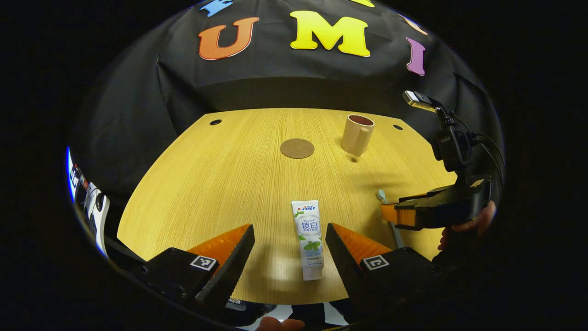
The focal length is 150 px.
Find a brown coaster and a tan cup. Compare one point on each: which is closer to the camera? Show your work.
Brown coaster: pixel (296, 148), depth: about 34.5 cm
Tan cup: pixel (358, 131), depth: about 28.5 cm
Comparison: 28.5 < 34.5
Closer to the camera: tan cup
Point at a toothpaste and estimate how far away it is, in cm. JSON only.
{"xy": [305, 208], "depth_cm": 21.4}
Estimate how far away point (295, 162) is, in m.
0.31
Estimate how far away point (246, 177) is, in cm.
27.6
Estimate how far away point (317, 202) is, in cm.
22.7
